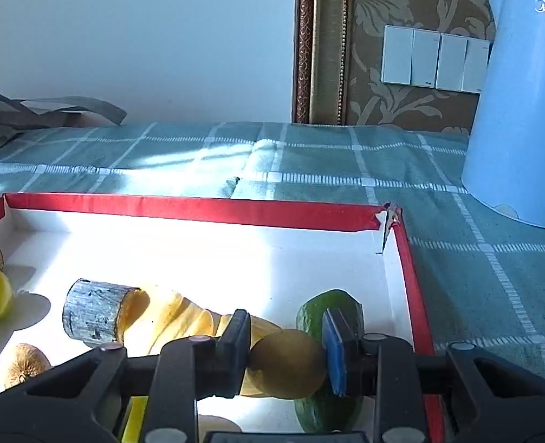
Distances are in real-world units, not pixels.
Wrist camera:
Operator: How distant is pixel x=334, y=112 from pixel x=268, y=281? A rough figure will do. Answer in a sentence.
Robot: Measured point to point, pixel x=268, y=281 and pixel x=334, y=112 are 16 inches apart.
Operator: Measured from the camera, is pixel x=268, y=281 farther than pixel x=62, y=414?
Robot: Yes
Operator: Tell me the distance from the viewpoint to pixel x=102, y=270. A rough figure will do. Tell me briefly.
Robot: The camera is separated from pixel x=102, y=270 by 10 inches.
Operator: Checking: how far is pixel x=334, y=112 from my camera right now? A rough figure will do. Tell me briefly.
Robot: The camera's distance to pixel x=334, y=112 comes out to 23 inches.
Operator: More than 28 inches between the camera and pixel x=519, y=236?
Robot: No
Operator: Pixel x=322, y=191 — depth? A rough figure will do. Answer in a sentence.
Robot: The estimated depth of pixel x=322, y=191 from the camera is 14 inches.
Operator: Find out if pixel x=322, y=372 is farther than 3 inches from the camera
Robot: Yes
